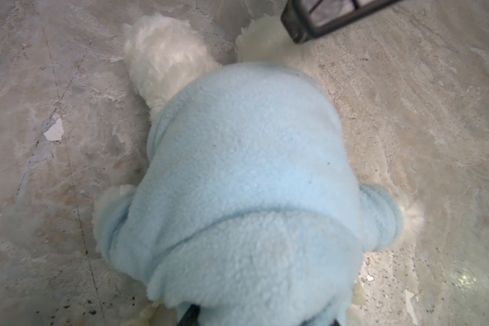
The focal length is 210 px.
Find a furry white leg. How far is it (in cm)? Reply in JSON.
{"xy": [168, 57], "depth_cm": 12.9}
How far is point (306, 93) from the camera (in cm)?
10.3
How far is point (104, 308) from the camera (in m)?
0.140
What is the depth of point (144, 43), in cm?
13.5
